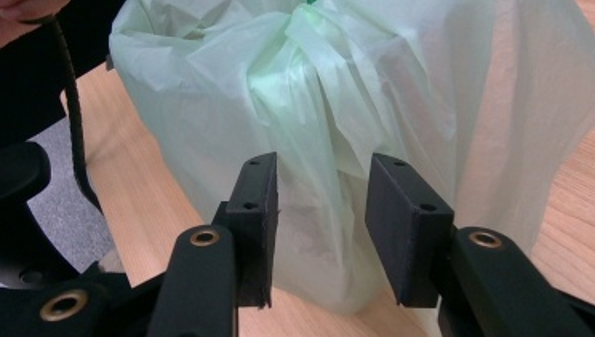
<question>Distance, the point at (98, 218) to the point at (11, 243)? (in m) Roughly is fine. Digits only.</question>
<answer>0.87</answer>
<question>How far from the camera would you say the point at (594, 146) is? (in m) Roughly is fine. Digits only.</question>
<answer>0.24</answer>
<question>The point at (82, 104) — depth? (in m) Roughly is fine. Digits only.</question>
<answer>0.44</answer>
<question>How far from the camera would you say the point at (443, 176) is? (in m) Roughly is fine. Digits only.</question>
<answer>0.13</answer>
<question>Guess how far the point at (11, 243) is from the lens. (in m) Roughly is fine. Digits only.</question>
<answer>0.40</answer>
